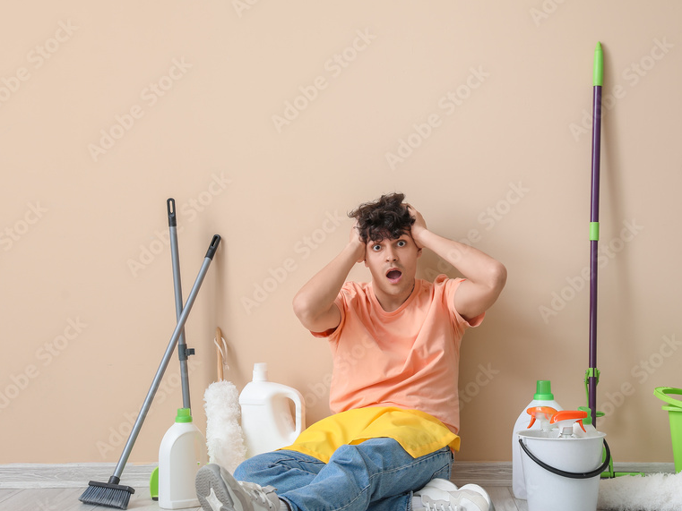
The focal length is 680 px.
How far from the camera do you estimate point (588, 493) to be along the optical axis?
1511 millimetres

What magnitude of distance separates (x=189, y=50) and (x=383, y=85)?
598 mm

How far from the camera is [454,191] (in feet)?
6.52

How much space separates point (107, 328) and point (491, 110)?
4.32ft

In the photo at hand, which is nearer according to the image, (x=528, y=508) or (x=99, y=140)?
(x=528, y=508)

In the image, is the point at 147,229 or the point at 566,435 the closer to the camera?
the point at 566,435

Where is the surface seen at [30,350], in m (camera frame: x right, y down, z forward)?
(-0.94, 0.29, 2.10)

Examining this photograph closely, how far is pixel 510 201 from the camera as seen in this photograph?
6.45 feet

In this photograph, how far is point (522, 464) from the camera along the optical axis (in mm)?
1675

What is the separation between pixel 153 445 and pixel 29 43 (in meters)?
1.28

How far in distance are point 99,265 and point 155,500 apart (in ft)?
2.34

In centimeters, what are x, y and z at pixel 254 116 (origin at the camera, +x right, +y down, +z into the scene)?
(-26, -42, 206)

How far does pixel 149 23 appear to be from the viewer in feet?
6.88

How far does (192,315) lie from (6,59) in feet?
3.20

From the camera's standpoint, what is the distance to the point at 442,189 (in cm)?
199

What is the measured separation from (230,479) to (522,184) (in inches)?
48.2

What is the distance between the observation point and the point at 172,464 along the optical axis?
177cm

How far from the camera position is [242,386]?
6.67ft

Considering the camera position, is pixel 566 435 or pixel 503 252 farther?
pixel 503 252

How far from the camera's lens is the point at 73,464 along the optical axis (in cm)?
205

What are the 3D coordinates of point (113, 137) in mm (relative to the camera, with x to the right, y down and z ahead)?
(-688, -358, 2097)
